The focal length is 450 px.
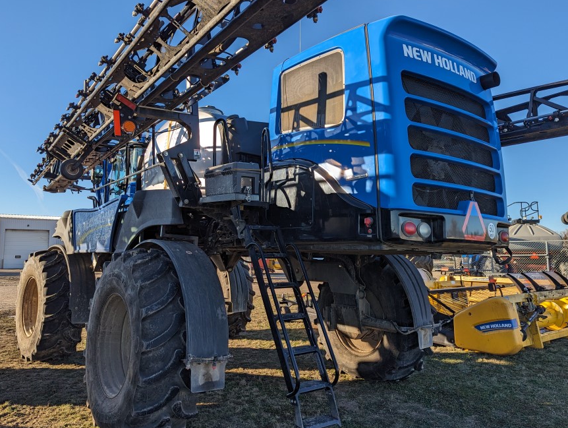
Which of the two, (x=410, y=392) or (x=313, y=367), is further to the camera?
(x=313, y=367)

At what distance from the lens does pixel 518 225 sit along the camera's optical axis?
22145mm

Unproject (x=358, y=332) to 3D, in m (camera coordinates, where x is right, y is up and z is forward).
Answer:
(0.84, -1.32, 4.99)

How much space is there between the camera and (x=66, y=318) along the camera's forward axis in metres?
6.06

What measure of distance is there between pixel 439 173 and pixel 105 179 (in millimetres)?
4891

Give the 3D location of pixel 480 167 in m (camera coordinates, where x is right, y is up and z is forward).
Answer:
(1.82, 0.43, 4.11)

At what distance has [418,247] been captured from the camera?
3.65 metres

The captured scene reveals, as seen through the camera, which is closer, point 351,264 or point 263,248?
point 263,248

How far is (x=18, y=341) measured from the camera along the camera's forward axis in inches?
261

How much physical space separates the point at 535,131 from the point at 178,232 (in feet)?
36.8

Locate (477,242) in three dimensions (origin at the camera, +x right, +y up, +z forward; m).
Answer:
(1.70, -0.25, 3.90)

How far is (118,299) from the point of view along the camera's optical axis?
396cm

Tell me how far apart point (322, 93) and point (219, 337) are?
7.62 ft

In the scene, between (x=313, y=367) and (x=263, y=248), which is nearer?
(x=263, y=248)

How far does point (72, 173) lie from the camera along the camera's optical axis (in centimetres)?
668

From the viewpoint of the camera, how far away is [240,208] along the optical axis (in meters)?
3.94

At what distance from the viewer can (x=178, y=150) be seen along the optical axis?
5016 mm

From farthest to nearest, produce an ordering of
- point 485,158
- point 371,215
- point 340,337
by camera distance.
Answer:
point 340,337
point 485,158
point 371,215

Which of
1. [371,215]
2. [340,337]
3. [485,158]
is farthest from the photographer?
[340,337]

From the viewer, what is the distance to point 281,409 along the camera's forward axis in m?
4.17

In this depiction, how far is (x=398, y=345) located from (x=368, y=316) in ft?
1.46

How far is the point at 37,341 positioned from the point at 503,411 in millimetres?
5537

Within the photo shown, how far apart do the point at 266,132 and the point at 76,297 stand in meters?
3.61
